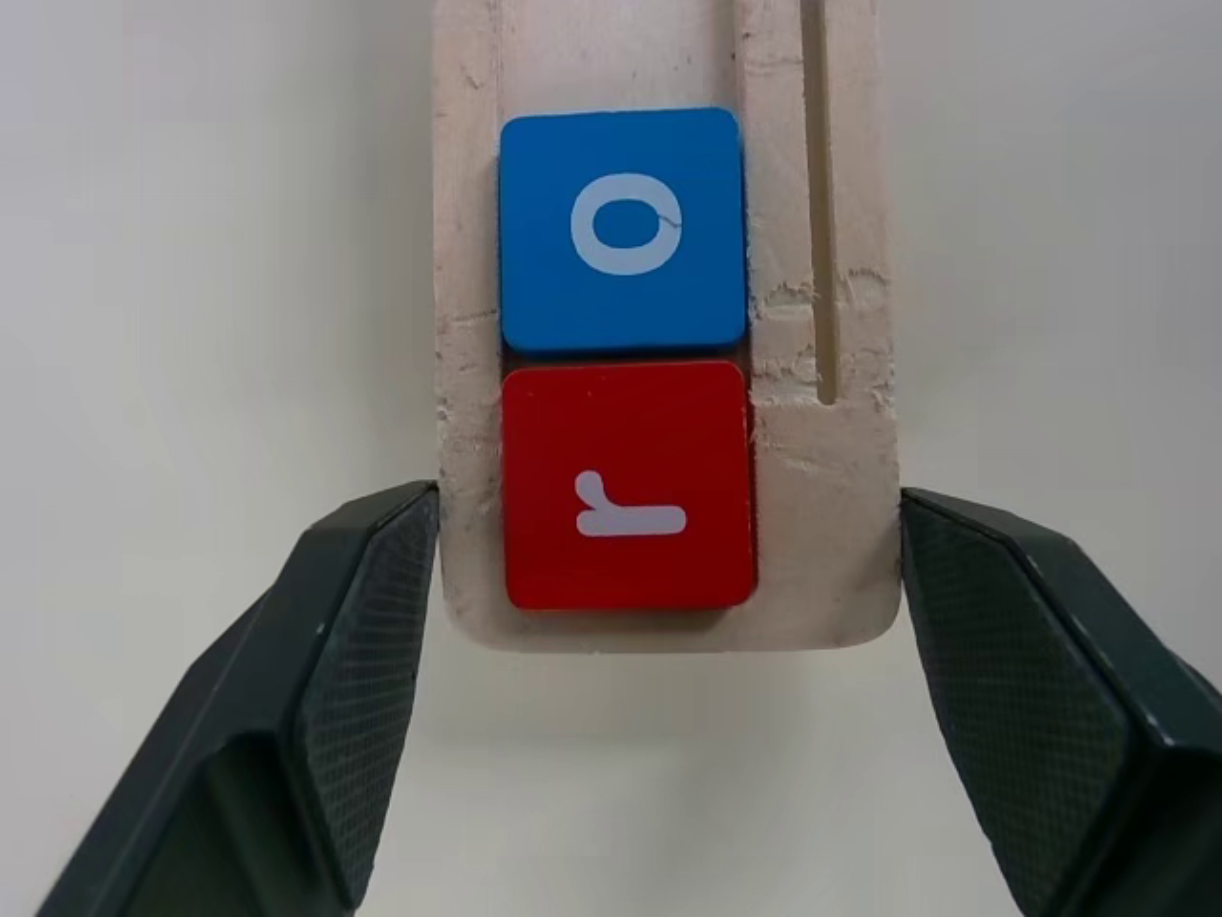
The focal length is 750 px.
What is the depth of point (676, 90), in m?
0.104
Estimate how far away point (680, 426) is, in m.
0.095
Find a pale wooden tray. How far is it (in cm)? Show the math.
Pixel: (791, 65)
Edges: (438, 329), (888, 318)
Span in the image = √((888 − 438)² + (329 − 318)²) = 450 px
True span ≈ 6.0 cm
Depth = focal length × true span / span in the image = 750 × 6.0 / 450 = 10.0 cm
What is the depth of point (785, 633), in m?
0.096
